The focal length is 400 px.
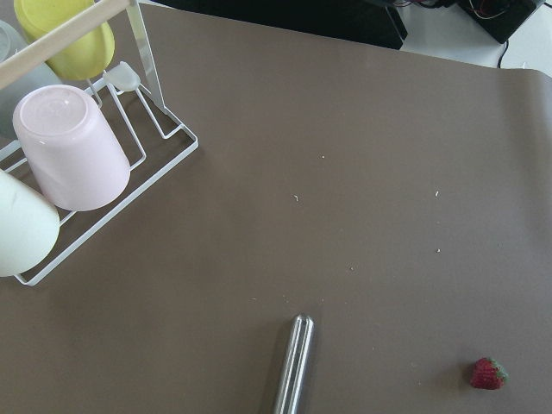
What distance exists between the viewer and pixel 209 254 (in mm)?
430

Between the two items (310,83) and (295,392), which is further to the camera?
(310,83)

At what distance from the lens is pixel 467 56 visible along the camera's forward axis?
2.278 ft

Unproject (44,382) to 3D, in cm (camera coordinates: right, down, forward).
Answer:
(-21.7, 16.2, 37.3)

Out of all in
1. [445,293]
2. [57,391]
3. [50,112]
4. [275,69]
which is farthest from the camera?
[275,69]

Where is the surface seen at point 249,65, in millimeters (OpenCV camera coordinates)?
(-34, -182, 507)

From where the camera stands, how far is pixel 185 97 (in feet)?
1.58

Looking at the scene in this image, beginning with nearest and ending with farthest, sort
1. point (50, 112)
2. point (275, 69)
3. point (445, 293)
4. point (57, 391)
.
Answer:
point (50, 112) < point (57, 391) < point (445, 293) < point (275, 69)

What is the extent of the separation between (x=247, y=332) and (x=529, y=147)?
17.31 inches

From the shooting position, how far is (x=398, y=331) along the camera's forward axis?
43.6 cm

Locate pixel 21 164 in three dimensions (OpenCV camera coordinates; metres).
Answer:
(-0.269, -0.048, 0.422)

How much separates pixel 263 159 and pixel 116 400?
29.0 centimetres

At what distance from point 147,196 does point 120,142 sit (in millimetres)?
68

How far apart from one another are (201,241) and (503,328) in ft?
1.16

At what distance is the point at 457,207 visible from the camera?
0.49 metres

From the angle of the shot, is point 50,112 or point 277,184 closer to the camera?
point 50,112

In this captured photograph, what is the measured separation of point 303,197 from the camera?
46.6 cm

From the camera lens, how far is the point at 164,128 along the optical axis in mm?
463

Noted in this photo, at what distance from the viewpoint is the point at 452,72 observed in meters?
0.55

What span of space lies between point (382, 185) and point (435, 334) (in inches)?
7.05

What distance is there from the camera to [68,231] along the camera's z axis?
16.33 inches

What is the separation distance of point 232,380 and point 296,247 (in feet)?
0.50

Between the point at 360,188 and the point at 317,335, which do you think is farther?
the point at 360,188
